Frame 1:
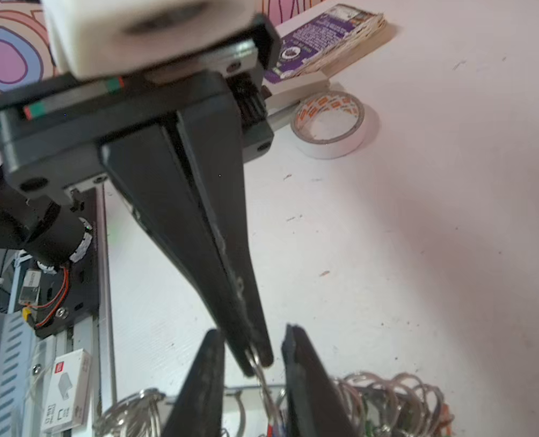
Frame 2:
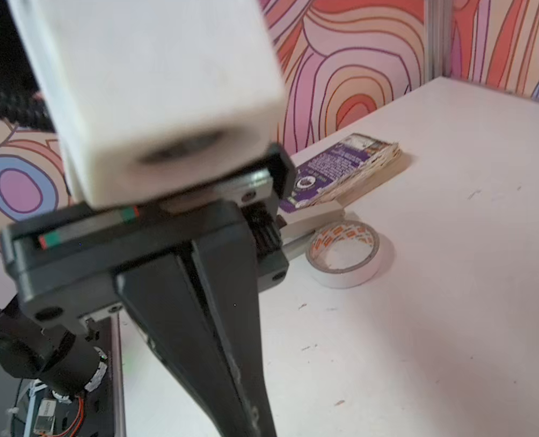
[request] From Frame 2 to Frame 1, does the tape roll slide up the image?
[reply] yes
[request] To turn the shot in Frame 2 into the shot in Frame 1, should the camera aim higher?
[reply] no
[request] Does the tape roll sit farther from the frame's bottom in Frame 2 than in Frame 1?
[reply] no
